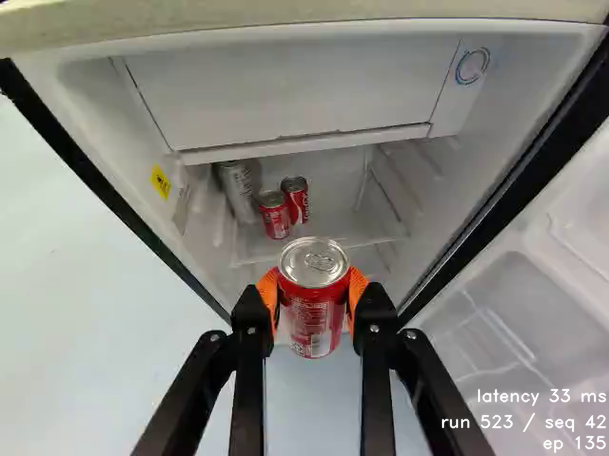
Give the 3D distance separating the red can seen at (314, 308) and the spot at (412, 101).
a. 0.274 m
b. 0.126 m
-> a. 0.274 m
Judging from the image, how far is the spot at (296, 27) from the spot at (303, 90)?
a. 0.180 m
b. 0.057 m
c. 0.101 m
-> c. 0.101 m
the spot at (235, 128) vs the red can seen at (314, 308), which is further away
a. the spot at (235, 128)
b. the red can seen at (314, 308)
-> a. the spot at (235, 128)
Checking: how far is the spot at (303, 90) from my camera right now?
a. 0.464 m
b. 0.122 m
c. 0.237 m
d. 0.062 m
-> c. 0.237 m
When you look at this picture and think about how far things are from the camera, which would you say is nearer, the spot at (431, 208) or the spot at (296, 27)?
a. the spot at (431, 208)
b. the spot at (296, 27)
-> b. the spot at (296, 27)
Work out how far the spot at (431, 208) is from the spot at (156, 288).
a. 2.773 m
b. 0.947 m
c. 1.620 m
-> b. 0.947 m
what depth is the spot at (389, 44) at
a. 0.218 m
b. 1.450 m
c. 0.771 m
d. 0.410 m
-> a. 0.218 m
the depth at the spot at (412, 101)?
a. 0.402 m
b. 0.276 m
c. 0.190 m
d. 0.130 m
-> b. 0.276 m
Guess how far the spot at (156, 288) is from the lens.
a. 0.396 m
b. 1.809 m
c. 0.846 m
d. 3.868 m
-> c. 0.846 m
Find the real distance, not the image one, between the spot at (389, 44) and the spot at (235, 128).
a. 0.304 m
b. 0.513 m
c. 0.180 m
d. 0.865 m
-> c. 0.180 m
